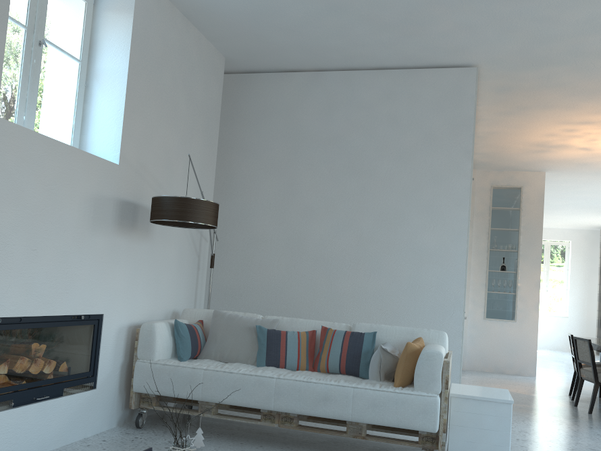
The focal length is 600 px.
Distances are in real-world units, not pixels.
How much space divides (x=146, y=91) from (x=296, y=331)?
212cm

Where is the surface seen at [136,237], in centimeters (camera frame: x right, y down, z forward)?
(-120, 9, 436)

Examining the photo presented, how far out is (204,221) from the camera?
405 centimetres

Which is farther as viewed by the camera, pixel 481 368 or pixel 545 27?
pixel 481 368

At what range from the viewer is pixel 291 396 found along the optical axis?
152 inches

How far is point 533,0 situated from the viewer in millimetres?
4306

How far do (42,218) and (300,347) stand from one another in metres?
2.00

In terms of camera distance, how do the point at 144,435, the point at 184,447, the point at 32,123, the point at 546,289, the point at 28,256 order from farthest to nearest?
the point at 546,289 → the point at 144,435 → the point at 32,123 → the point at 28,256 → the point at 184,447

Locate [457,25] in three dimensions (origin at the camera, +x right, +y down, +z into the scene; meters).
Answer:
(1.23, -1.57, 4.77)

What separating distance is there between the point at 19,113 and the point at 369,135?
313 cm

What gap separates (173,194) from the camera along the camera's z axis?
16.1ft

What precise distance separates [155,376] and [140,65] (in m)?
2.21

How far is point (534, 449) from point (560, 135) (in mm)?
4387

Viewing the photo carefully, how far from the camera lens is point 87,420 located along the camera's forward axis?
3866 millimetres

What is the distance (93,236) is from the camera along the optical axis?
152 inches

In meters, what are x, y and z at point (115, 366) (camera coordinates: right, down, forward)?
(-1.30, 0.99, 4.16)

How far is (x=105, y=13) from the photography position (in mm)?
4292

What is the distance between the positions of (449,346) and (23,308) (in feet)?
11.6

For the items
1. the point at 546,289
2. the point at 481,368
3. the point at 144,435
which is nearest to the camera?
the point at 144,435

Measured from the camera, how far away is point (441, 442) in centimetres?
365

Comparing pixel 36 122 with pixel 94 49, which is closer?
pixel 36 122

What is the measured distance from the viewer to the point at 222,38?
5.34 meters
